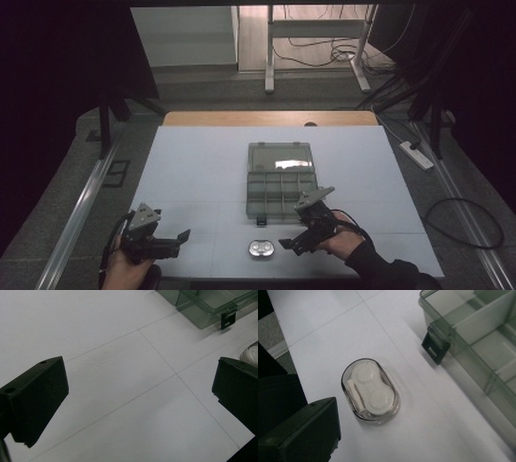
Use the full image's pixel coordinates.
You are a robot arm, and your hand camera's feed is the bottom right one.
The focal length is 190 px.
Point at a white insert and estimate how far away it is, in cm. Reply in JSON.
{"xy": [371, 394], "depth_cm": 16.4}
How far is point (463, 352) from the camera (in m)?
0.145
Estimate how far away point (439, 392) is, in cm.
17.2
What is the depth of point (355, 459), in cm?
16.2
